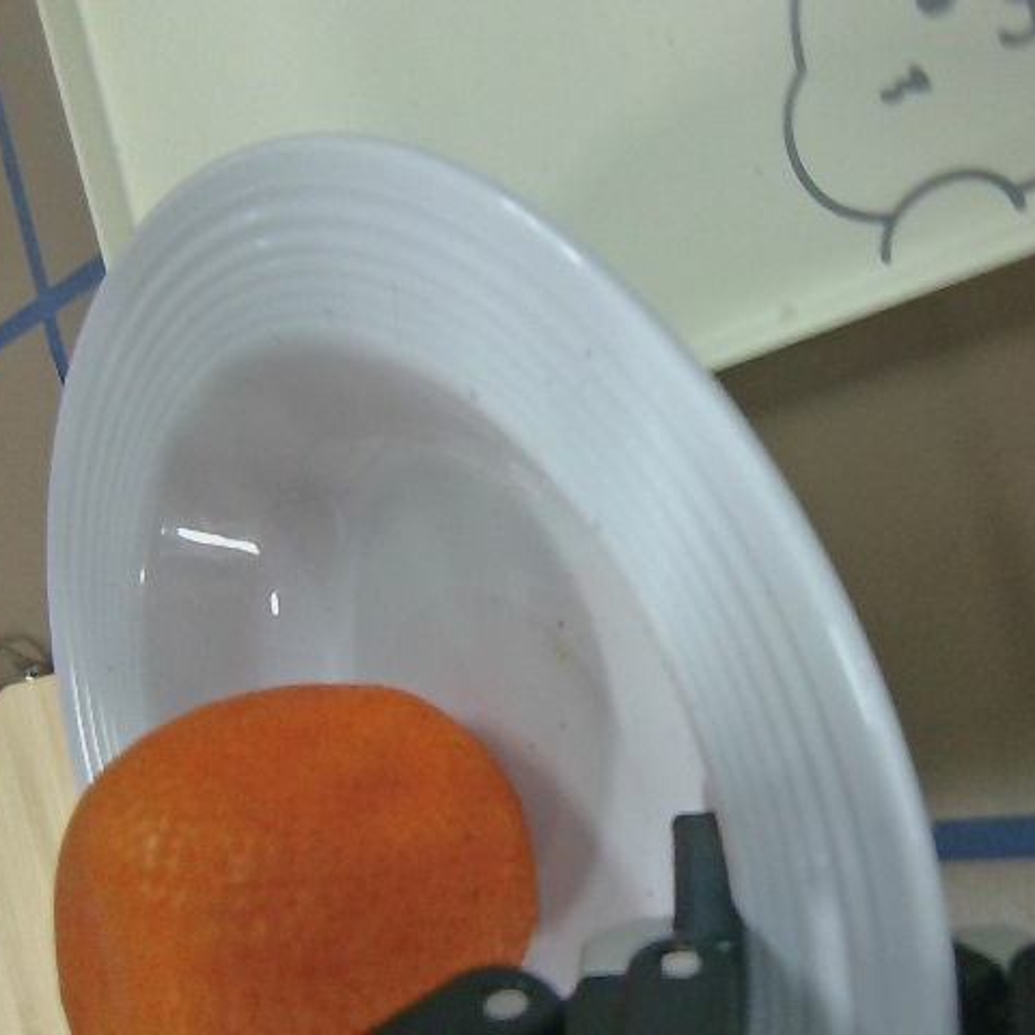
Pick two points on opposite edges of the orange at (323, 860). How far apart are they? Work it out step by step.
Real span ≈ 7.4 cm
Edge pixels: (59, 860), (531, 860)
Span in pixels = 531 - 59 = 472 px
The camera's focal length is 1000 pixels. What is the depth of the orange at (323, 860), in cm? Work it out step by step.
Distance from the camera = focal length × real span / span in pixels = 1000 × 7.4 / 472 = 15.7 cm
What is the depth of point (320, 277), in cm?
15.3
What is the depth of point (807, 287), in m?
0.231
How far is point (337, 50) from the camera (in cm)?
29.6
